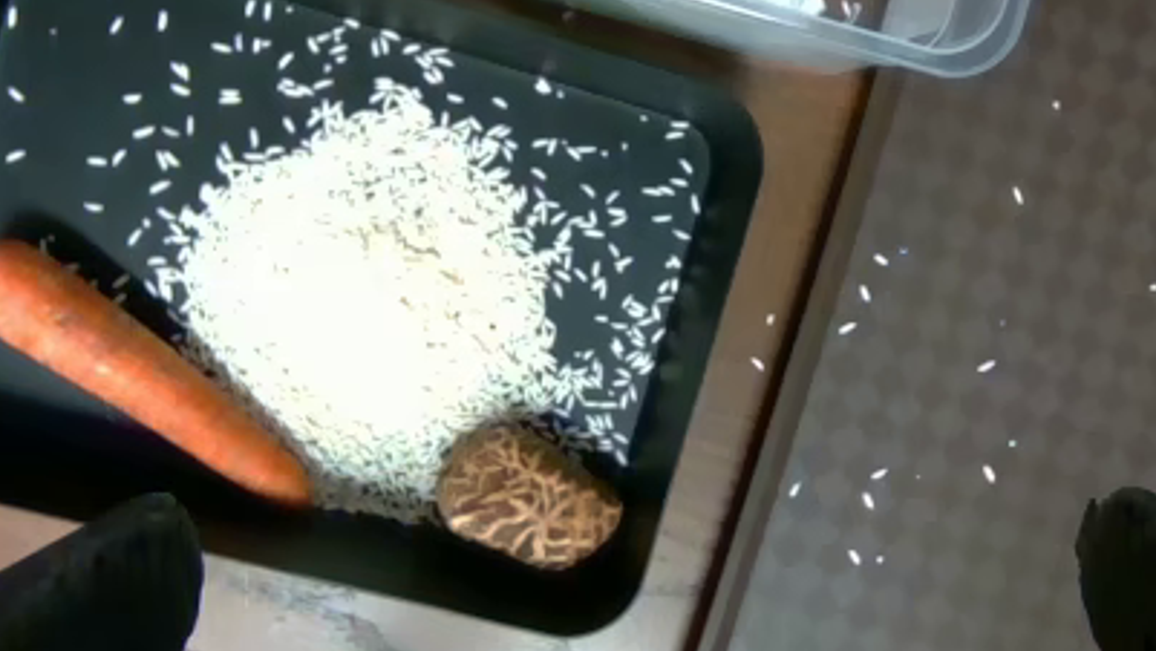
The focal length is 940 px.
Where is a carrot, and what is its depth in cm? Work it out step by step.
Pixel: (24, 298)
Opposite edges: (116, 404), (161, 341)
Size in the image = √((161 − 116)² + (404 − 341)²) = 77 px
Real size ≈ 2.4 cm
Depth = focal length × real size / size in the image = 940 × 2.4 / 77 = 29.3 cm
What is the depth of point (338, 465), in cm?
33.2
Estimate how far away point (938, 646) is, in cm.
35.7
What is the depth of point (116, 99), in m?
0.323
